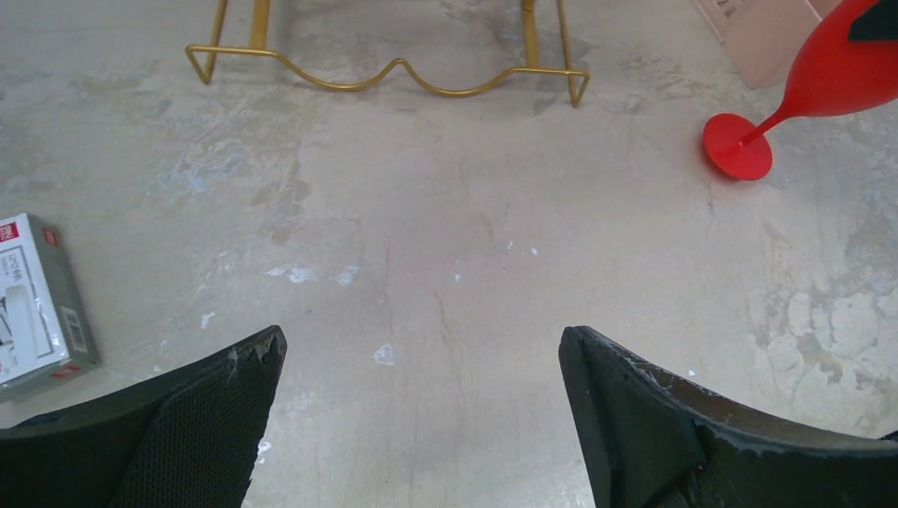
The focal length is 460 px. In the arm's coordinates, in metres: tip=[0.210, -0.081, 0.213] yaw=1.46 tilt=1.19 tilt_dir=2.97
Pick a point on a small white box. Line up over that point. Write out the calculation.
Small white box: at (48, 348)
Spot straight below the gripper: (405, 386)
Gap right in the image ~ -0.224 m
Gap up in the image ~ 0.017 m
Image right, in the arm's axes = (cos(yaw), sin(yaw)) = (cos(1.46), sin(1.46)) = (0.111, 0.994)
Image up, in the arm's axes = (-sin(yaw), cos(yaw)) = (-0.994, 0.111)
Move = gap right * image right + gap up * image up = -0.224 * (0.111, 0.994) + 0.017 * (-0.994, 0.111) = (-0.042, -0.221) m
Target = tip + move = (0.210, -0.081) + (-0.042, -0.221) = (0.168, -0.302) m
Distance to move = sqrt((-0.042)**2 + (-0.221)**2) = 0.225 m
Already lined up (within 0.02 m)? 0.225 >= 0.02, so no
